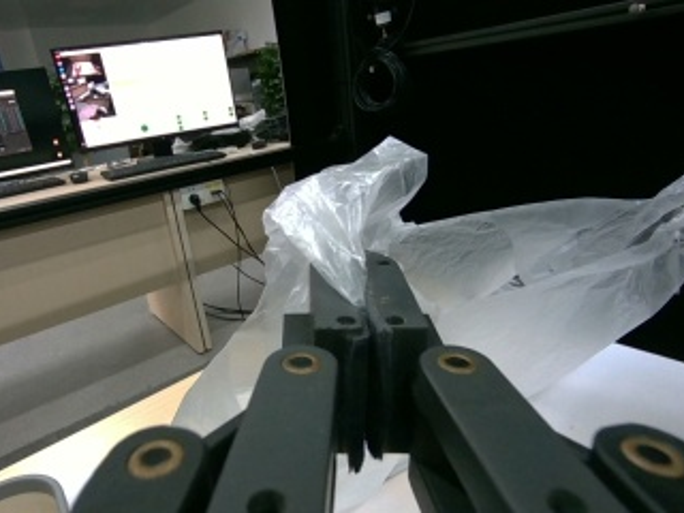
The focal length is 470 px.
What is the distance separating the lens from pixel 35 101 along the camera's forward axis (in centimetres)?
158.7

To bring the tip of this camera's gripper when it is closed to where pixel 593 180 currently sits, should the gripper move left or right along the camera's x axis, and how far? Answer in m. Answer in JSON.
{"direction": "right", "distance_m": 0.556}

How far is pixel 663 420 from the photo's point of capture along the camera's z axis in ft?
1.381

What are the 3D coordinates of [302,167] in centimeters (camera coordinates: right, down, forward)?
(-13.0, -28.5, 148.9)

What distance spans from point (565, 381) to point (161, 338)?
190.2 cm

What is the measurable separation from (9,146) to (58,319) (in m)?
0.660

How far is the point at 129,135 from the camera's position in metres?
1.729

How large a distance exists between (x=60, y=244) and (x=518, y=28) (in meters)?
1.423

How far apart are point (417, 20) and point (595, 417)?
1115 millimetres

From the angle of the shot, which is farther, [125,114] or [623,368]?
[125,114]

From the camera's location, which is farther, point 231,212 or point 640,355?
point 231,212

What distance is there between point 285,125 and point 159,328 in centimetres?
112.3

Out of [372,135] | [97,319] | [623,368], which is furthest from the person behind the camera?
[97,319]

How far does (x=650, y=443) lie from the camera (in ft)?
0.194

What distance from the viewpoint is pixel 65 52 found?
5.059ft

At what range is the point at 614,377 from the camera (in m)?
0.481

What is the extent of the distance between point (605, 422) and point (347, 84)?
1.188 meters

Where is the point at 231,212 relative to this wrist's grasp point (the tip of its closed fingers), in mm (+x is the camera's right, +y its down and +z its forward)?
(-427, -176, 1648)

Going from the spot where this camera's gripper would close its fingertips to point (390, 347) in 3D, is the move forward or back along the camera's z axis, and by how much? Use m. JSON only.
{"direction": "back", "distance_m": 0.032}

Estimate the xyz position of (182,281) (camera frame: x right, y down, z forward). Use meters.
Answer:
(-0.616, 0.095, 1.754)

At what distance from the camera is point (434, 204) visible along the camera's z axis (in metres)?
1.400

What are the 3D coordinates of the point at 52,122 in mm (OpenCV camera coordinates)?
(-1070, -494, 1636)

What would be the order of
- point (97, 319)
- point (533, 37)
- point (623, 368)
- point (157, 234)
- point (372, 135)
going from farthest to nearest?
point (97, 319) > point (157, 234) > point (372, 135) > point (533, 37) > point (623, 368)

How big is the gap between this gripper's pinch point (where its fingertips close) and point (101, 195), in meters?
1.052

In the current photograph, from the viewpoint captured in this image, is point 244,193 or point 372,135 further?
point 244,193

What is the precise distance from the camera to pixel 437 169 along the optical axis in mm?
1352

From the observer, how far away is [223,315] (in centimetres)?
215.4
